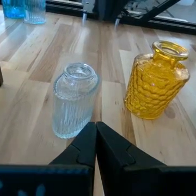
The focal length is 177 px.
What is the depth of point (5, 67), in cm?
31.8
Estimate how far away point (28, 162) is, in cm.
19.0
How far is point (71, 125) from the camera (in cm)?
20.6
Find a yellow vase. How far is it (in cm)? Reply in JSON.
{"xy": [157, 80], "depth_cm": 21.5}
